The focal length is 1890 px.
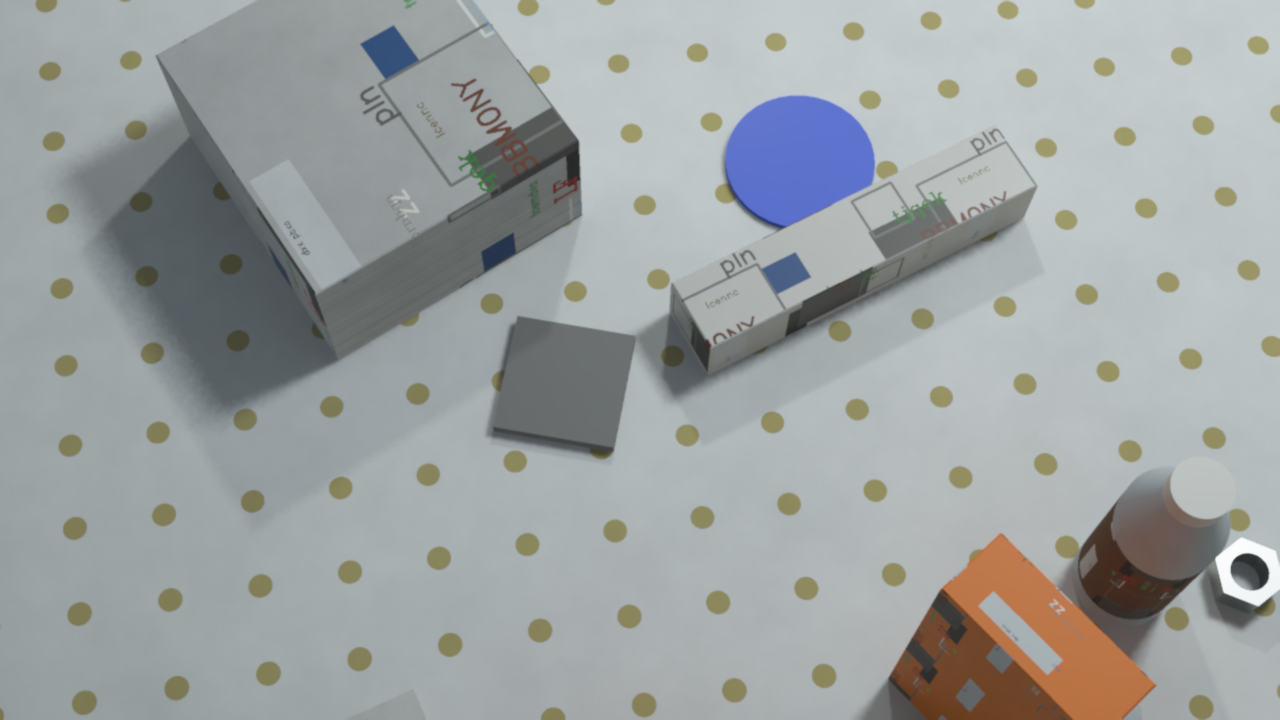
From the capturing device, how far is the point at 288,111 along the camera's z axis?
1005mm

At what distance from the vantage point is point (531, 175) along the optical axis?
100.1 cm

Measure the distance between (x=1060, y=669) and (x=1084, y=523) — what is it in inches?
8.75

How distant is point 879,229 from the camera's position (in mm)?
1037

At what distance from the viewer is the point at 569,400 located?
103.3cm

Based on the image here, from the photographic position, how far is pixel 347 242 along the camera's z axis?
3.204 feet

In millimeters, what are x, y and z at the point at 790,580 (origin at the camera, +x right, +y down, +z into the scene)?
(80, 117, 1003)

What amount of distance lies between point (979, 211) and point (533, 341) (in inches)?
10.07

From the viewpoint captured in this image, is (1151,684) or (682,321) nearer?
(1151,684)

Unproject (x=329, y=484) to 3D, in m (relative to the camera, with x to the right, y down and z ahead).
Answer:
(-0.167, 0.067, 1.021)

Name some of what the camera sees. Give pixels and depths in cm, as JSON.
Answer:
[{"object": "nut", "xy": [1258, 562], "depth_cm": 99.9}, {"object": "tile", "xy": [564, 383], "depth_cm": 103.7}]

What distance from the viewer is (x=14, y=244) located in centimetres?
107.3

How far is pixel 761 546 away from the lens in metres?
1.010

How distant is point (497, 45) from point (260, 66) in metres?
0.127

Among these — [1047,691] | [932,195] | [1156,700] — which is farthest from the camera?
[932,195]

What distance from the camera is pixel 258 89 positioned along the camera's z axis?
39.77 inches

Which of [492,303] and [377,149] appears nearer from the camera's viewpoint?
[377,149]

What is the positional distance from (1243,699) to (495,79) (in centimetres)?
51.0
